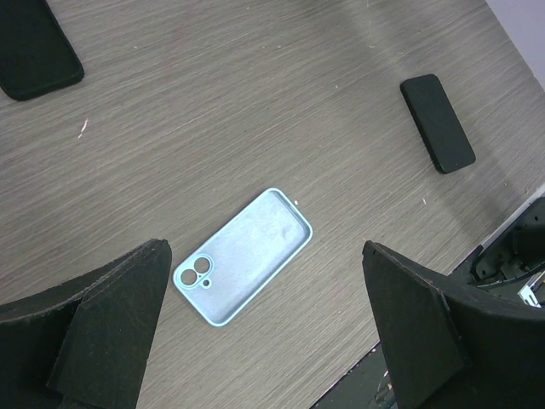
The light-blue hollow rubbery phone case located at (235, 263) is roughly 3 in across.
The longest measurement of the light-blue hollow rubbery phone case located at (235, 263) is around 6 in.
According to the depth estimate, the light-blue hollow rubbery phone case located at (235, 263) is 14 in from the camera.
